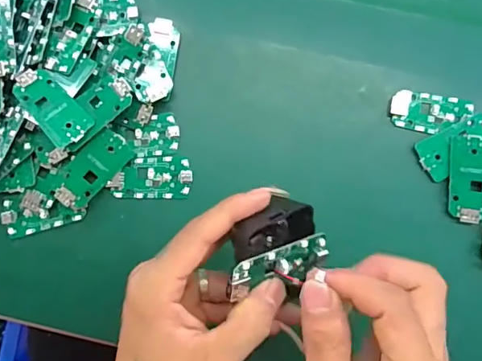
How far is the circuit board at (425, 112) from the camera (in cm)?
35.5
